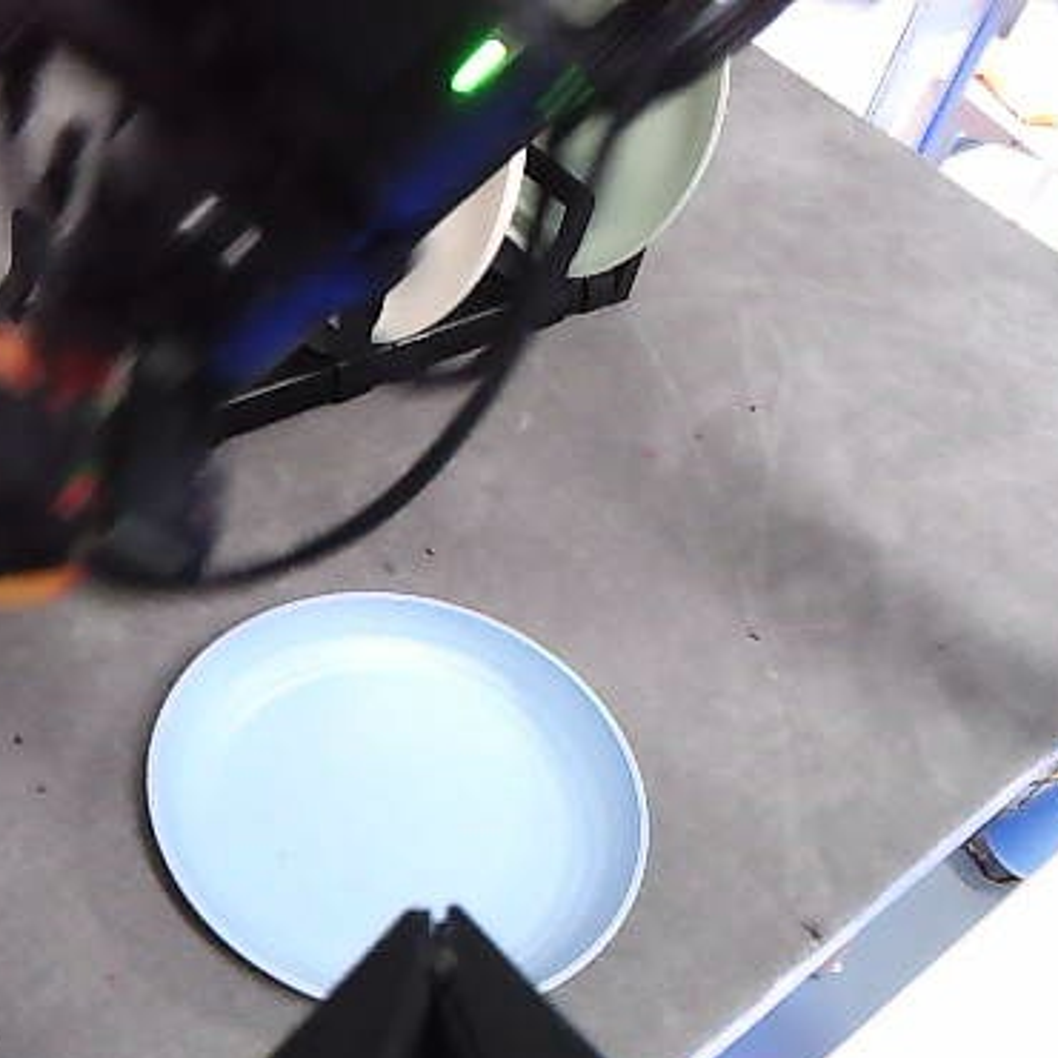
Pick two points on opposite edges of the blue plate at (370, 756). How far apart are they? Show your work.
True size ≈ 19.8 cm
Opposite edges: (150, 798), (642, 785)
Size in pixels = √((642 − 150)² + (798 − 785)²) = 492 px
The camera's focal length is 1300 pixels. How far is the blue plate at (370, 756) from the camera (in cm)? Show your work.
Distance from the camera = focal length × true size / size in pixels = 1300 × 19.8 / 492 = 52.3 cm
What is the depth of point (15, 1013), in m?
0.44
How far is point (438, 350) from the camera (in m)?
0.70
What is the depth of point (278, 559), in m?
0.59
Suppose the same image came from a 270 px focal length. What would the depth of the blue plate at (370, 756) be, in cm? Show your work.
Distance from the camera = focal length × true size / size in pixels = 270 × 19.8 / 492 = 10.9 cm
